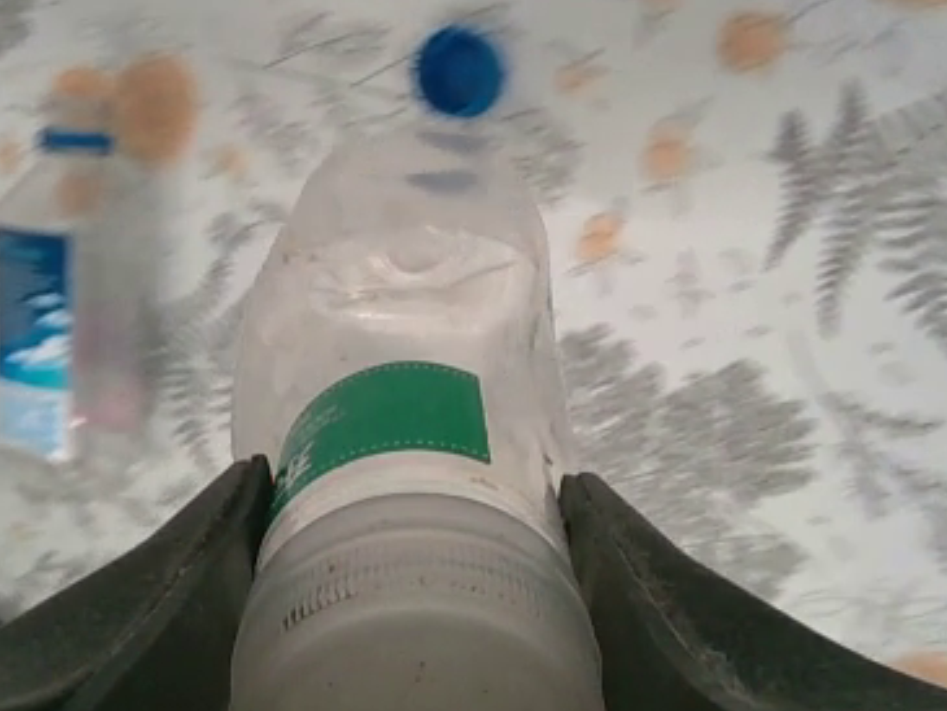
In a depth image where larger numbers mean farther from the camera, which would have the larger value, the blue cap at x=457, y=63 or the wider bottle at x=416, y=709? Answer: The blue cap.
In OpenGL-style texture coordinates with v = 0 at the bottom of the image, which has the smaller v, the blue cap at x=457, y=63 or the wider bottle at x=416, y=709? Answer: The wider bottle.
